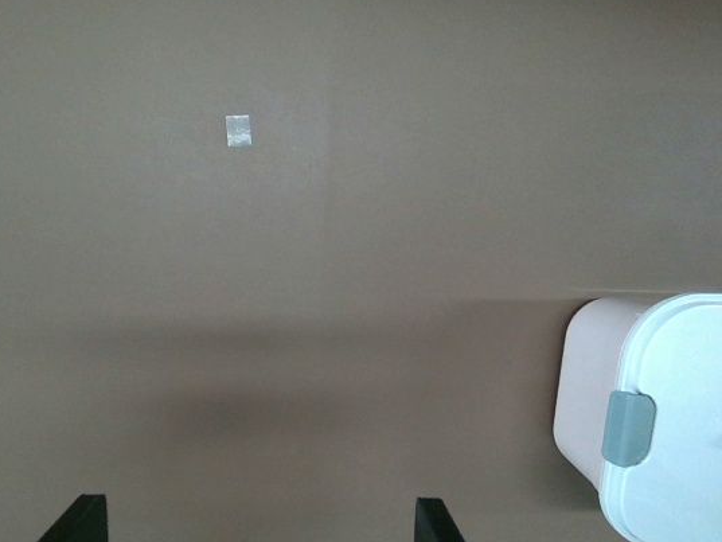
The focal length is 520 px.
The longest side of the grey clip is approximately 6 centimetres.
